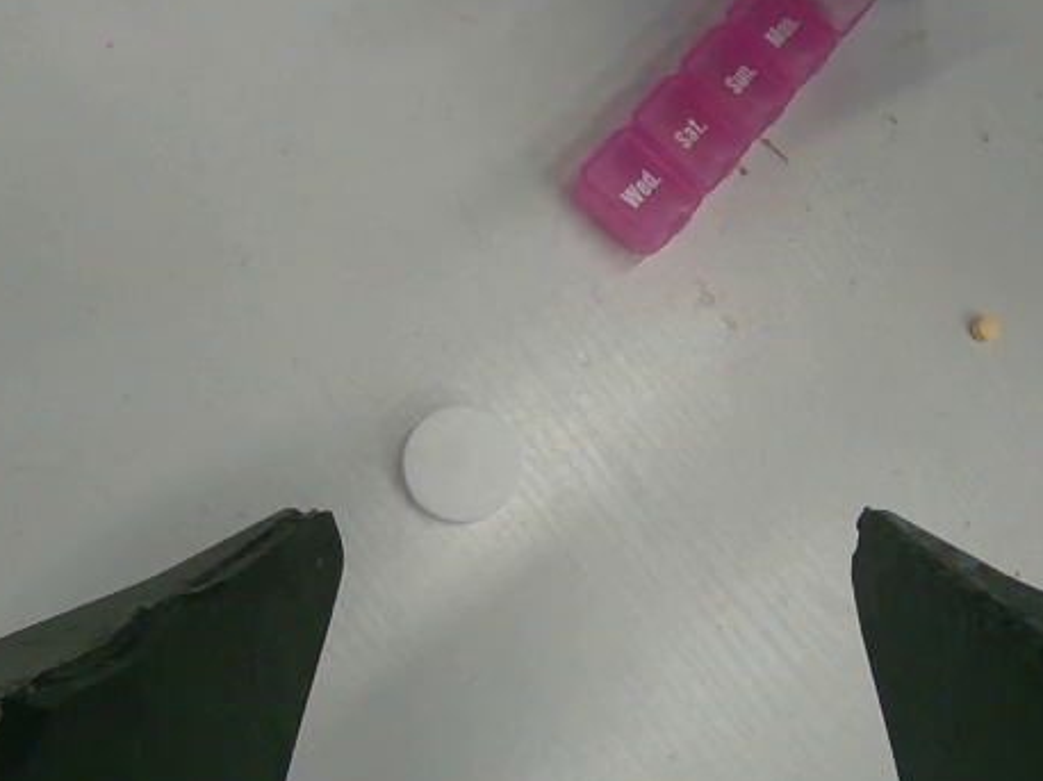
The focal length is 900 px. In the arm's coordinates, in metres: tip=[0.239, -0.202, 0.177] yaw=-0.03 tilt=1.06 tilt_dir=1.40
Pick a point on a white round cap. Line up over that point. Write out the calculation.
White round cap: at (463, 456)
Spot straight below the gripper: (477, 549)
Gap right in the picture ≈ -0.005 m
Gap up in the picture ≈ 0.032 m
Picture right, in the arm's axes = (cos(yaw), sin(yaw)) = (cos(-0.03), sin(-0.03)) = (1.000, -0.030)
Picture up, in the arm's axes = (-sin(yaw), cos(yaw)) = (0.030, 1.000)
Move = gap right × picture right + gap up × picture up = -0.005 × (1.000, -0.030) + 0.032 × (0.030, 1.000) = (-0.004, 0.032) m
Target = tip + move = (0.239, -0.202) + (-0.004, 0.032) = (0.235, -0.170) m
Length of the move = √((-0.004)² + 0.032²) = 0.032 m
Lined up before moving (within 0.02 m)? 0.032 ≥ 0.02, so no
